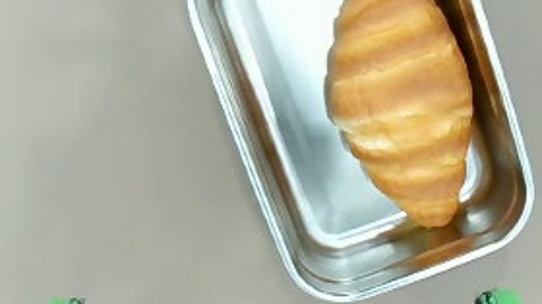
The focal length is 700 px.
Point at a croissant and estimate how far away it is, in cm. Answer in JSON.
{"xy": [399, 80], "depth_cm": 32.8}
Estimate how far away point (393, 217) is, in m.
0.383
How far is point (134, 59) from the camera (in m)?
0.374
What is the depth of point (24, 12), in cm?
37.2
